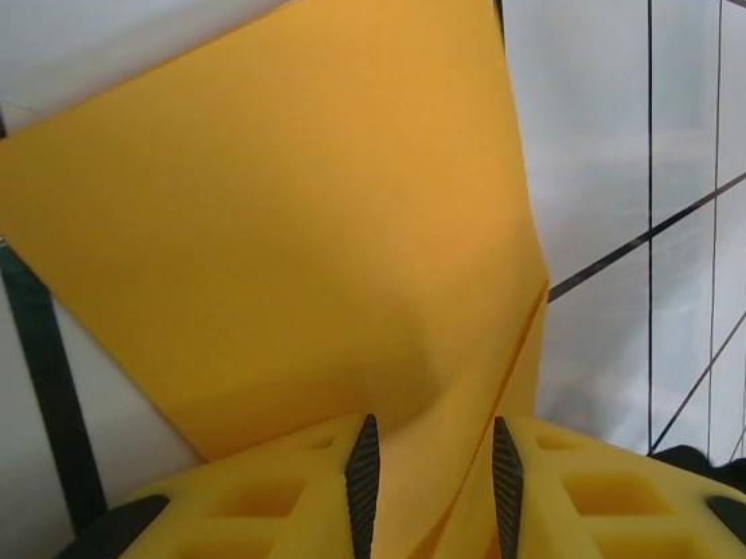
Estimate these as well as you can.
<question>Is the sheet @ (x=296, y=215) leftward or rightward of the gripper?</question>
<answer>Left.</answer>
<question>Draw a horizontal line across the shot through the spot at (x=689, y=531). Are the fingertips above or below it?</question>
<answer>Above.</answer>
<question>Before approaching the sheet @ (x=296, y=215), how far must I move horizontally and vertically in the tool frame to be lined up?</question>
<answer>2.2 cm to the left / 3.9 cm up.</answer>
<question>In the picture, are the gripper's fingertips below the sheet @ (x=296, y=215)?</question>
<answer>Yes.</answer>
